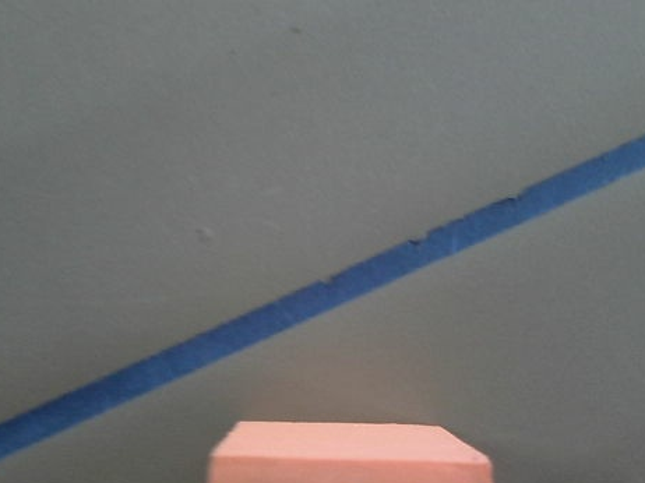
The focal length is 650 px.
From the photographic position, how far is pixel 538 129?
21.1cm

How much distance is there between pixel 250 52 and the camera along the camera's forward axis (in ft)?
0.691

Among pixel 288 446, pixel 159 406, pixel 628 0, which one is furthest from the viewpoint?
pixel 628 0

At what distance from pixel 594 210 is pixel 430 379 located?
76mm

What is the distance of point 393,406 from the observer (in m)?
0.198

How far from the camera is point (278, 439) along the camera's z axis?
6.39 inches

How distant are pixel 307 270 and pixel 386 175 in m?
0.039

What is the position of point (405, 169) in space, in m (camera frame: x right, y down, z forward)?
(0.026, -0.023, 0.208)

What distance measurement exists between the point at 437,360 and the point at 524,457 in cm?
4.0

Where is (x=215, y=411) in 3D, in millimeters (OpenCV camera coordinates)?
(-33, 52, 196)

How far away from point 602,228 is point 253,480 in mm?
138

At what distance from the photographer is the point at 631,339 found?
0.667 feet

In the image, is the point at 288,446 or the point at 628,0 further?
the point at 628,0

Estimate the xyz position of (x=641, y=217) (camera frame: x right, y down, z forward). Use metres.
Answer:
(0.103, -0.008, 0.209)

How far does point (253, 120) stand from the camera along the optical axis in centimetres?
20.8

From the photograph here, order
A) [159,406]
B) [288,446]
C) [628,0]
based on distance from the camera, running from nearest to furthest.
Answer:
1. [288,446]
2. [159,406]
3. [628,0]

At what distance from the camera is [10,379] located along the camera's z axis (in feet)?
0.641

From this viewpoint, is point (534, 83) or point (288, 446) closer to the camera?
point (288, 446)

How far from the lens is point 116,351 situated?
0.648 ft

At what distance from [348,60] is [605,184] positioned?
0.092 metres

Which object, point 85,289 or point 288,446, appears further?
point 85,289

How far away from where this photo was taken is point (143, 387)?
19.6cm

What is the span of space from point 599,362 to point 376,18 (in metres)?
0.131
